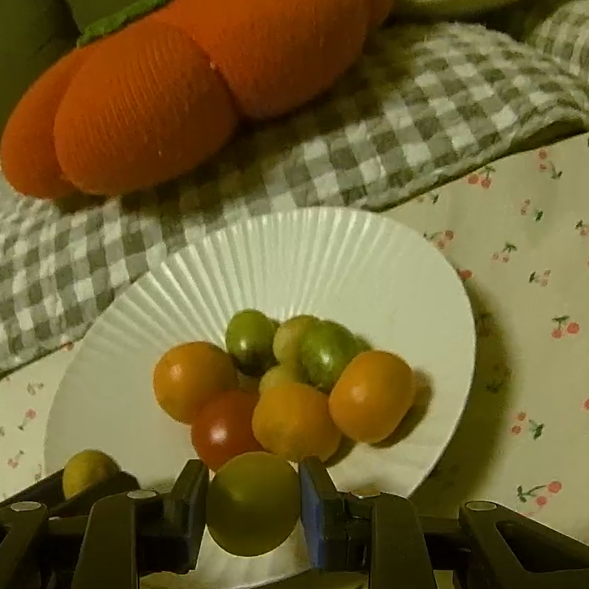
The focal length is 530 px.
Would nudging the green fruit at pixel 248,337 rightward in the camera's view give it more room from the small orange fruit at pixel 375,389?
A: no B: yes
A
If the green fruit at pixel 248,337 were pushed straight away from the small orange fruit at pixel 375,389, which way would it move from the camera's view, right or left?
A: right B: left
B
